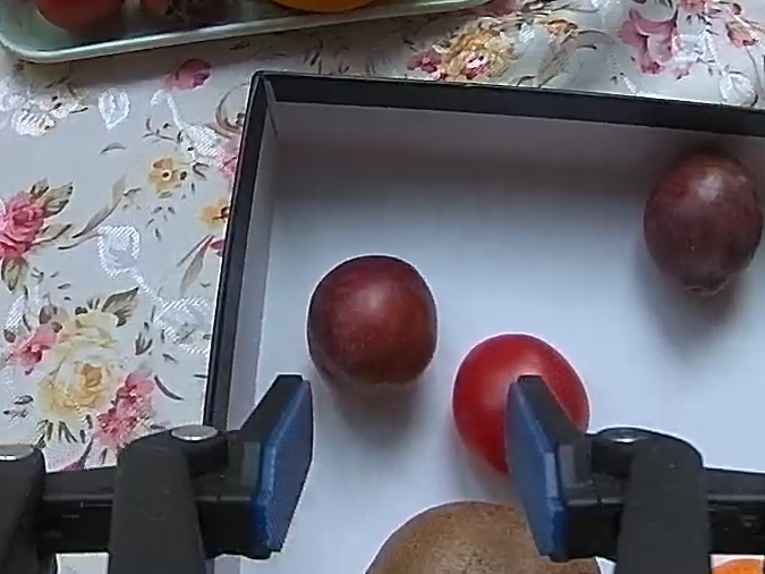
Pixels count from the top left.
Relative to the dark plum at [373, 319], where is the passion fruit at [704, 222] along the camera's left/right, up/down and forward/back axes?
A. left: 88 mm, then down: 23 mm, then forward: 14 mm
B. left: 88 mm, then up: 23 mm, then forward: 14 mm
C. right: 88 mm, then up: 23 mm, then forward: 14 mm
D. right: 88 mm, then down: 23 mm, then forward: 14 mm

C. right: 88 mm, then up: 23 mm, then forward: 14 mm

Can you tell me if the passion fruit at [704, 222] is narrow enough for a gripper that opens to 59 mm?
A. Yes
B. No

A. Yes

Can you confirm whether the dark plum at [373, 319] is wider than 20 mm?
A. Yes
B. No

A. Yes

